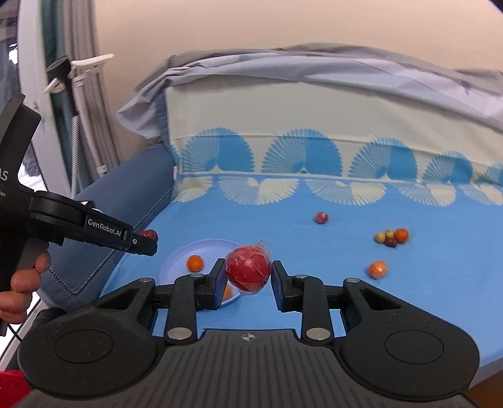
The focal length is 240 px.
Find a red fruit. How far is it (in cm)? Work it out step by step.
Position in the image: (248, 264)
Endpoints: (225, 269), (271, 269)
Span in the image = 271 - 225 = 46 px
Physical span ≈ 2.5 cm
Depth = focal length * physical span / span in the image = 240 * 2.5 / 46 = 13.0 cm
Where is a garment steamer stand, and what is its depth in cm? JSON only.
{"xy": [74, 85], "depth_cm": 63.8}
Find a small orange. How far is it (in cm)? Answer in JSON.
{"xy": [194, 262], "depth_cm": 48.6}
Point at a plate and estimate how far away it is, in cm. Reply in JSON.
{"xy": [210, 249], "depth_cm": 53.9}
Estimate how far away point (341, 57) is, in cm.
62.4
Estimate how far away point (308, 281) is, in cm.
9.4
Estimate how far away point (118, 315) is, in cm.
6.0
